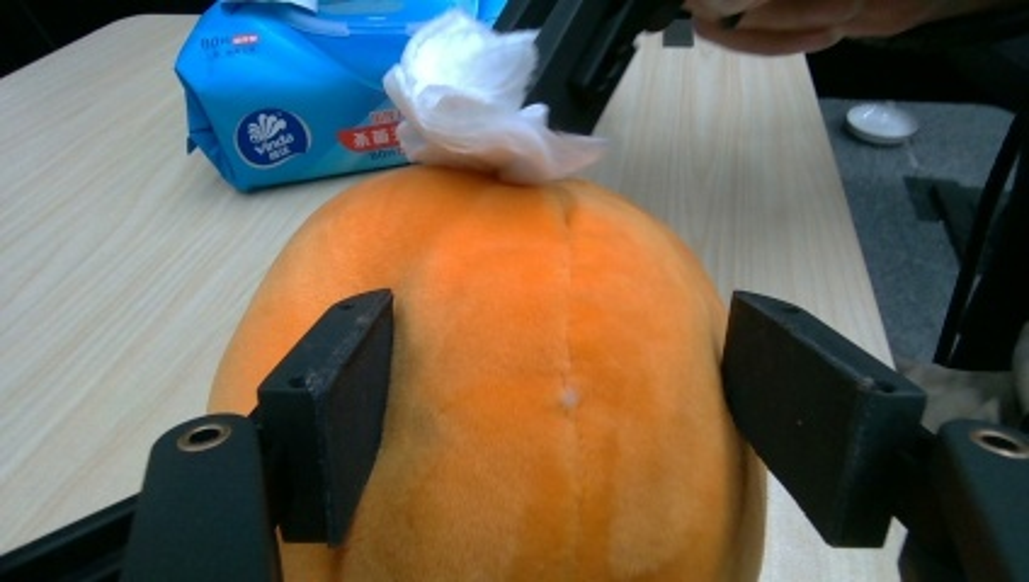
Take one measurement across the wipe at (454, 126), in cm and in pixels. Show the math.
Actual size ≈ 3.0 cm
Opposite edges: (407, 156), (531, 80)
Size in the image = √((531 - 407)² + (156 - 80)²) = 145 px
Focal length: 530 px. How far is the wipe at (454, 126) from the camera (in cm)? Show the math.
Distance from the camera = focal length × actual size / size in the image = 530 × 3.0 / 145 = 11.0 cm
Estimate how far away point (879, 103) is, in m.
1.41
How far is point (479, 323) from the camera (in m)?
0.08
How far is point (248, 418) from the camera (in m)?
0.06
